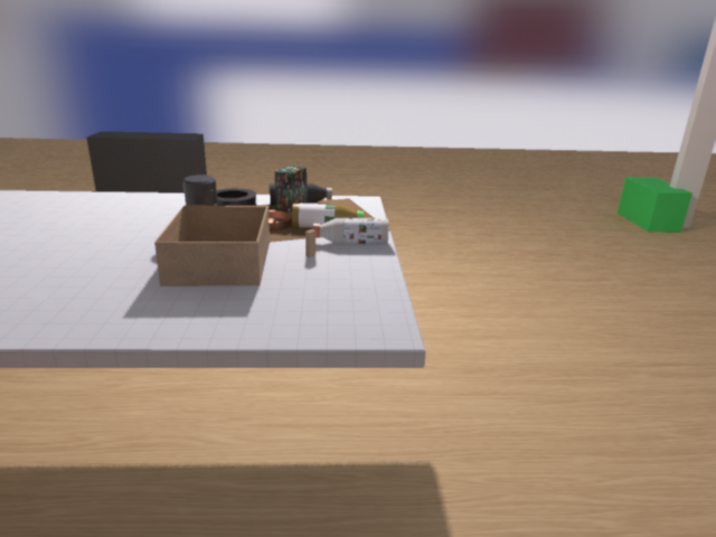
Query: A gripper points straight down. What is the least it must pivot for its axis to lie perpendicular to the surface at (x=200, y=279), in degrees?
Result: Around 90 degrees
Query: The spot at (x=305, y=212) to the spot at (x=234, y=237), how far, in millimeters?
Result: Around 171 mm
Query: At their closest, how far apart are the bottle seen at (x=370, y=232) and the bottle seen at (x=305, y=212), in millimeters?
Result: Around 42 mm
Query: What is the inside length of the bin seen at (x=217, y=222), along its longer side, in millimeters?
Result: Around 202 mm
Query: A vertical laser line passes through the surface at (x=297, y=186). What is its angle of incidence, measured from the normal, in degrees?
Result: Around 90 degrees
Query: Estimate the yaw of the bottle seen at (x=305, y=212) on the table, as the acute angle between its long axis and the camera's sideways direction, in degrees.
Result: Around 2 degrees
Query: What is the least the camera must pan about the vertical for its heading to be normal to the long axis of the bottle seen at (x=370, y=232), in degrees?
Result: Around 3 degrees
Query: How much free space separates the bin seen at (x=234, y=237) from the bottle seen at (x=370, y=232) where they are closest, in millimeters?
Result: Around 91 mm
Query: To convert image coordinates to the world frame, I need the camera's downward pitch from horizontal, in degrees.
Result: Around 23 degrees
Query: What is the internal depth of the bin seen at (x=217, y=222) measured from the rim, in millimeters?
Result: Around 77 mm
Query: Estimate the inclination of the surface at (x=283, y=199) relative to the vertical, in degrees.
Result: Around 0 degrees
